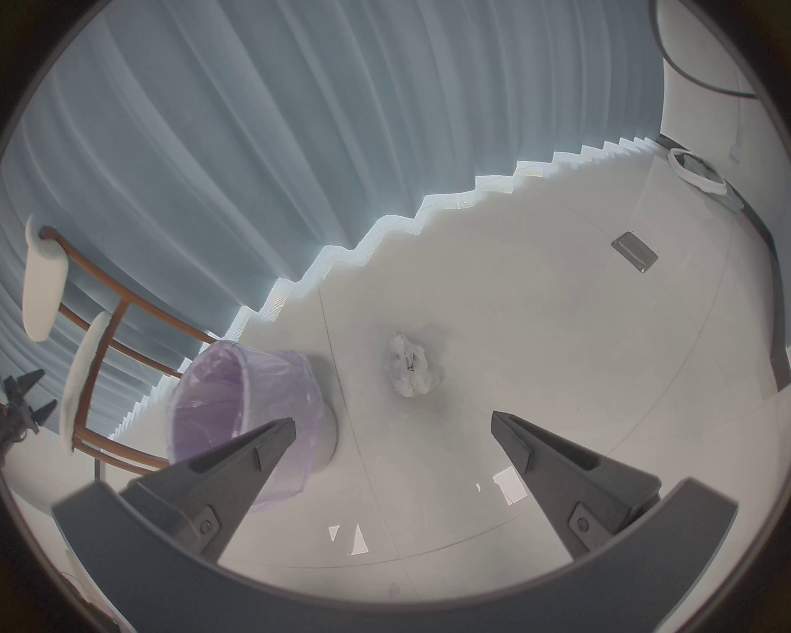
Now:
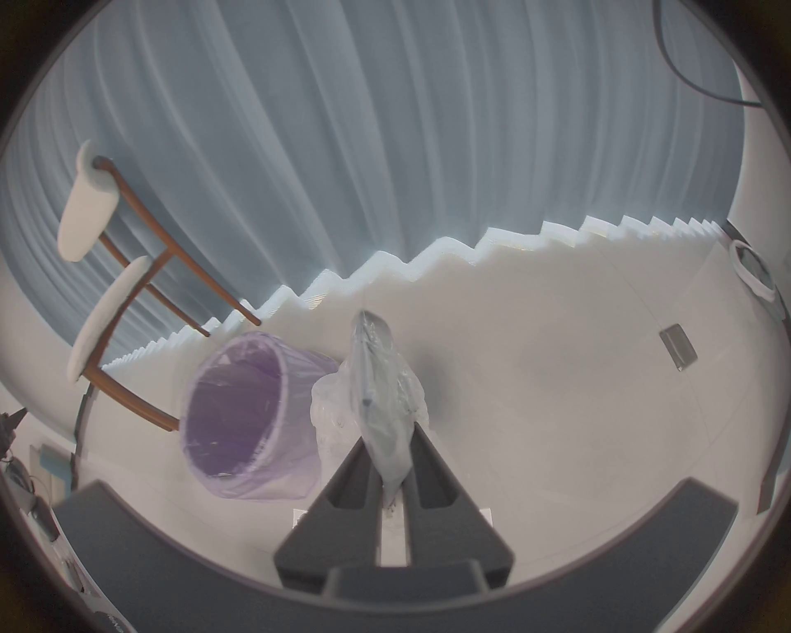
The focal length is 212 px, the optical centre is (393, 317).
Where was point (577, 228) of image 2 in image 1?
[511, 174]
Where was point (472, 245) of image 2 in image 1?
[412, 216]
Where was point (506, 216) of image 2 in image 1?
[436, 181]
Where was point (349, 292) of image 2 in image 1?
[305, 293]
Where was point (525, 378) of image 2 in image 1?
[491, 322]
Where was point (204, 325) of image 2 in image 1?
[179, 369]
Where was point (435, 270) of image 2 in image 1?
[382, 249]
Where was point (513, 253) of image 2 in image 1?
[453, 213]
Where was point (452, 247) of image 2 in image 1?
[393, 223]
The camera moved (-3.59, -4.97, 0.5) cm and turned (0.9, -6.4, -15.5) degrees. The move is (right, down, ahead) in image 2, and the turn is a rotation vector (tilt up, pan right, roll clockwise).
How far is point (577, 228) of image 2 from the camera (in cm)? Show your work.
Match in image 1: (511, 174)
Lens distortion: too large to triangulate
Estimated depth ≈ 54.6 cm
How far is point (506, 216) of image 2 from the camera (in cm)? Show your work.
Match in image 1: (436, 181)
Lens distortion: too large to triangulate
Estimated depth ≈ 56.7 cm
